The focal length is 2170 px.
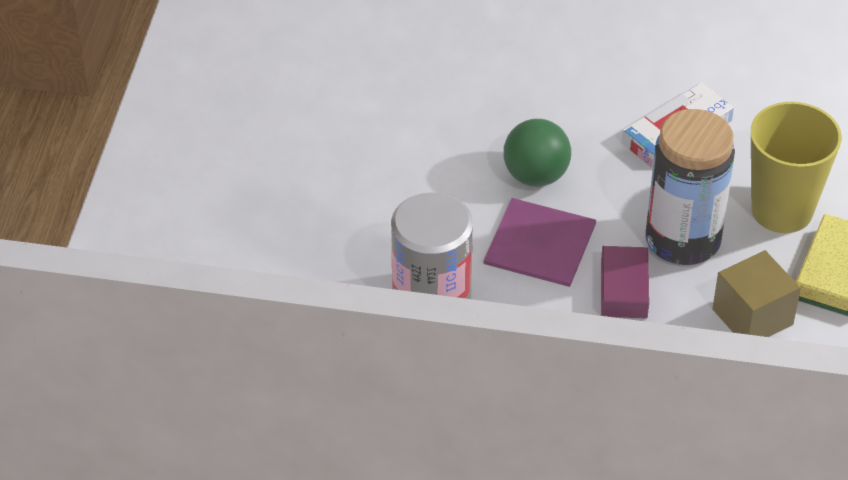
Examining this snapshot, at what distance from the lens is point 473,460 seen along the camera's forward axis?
1.336 m

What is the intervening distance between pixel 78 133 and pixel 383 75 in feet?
4.148

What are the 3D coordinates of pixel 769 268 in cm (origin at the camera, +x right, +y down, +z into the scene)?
(31.7, 2.6, 198.8)

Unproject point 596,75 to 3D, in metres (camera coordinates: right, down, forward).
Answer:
(0.178, -0.170, 2.236)

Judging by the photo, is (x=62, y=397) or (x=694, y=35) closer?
(x=62, y=397)

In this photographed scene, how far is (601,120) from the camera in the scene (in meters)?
2.192

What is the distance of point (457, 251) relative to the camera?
1.942m

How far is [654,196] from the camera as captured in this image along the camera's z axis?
201.8cm

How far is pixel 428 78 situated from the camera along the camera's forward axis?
2.233 metres

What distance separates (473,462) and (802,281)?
0.758 m

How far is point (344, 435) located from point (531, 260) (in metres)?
0.743

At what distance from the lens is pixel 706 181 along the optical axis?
1970 mm

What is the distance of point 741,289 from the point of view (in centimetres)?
197.2

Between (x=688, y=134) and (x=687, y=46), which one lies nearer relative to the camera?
(x=688, y=134)

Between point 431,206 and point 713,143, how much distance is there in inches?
10.32

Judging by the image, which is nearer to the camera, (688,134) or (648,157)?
(688,134)

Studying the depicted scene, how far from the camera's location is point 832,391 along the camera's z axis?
1.229m

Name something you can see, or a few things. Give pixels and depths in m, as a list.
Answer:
- jar (690,186): 1.974 m
- block (624,282): 2.016 m
